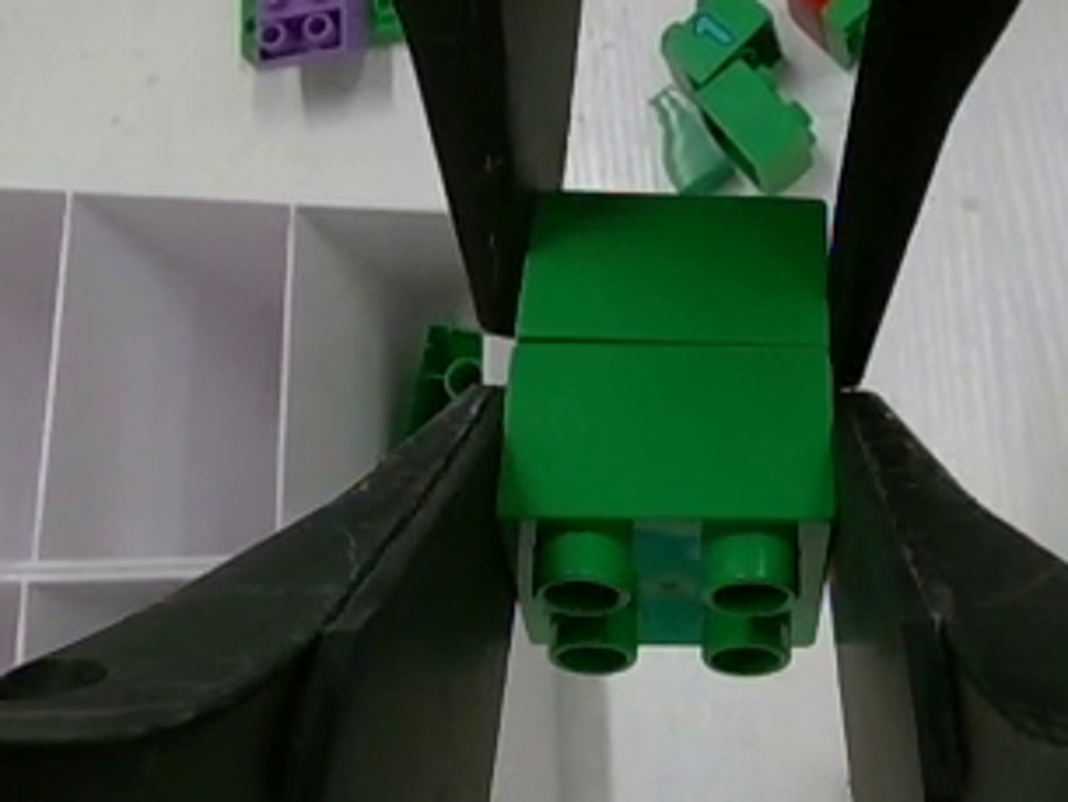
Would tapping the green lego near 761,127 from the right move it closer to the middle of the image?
yes
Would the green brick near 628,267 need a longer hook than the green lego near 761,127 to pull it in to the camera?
no
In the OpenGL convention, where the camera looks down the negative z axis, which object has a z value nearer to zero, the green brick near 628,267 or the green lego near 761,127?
the green brick
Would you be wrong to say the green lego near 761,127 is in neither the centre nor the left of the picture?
no
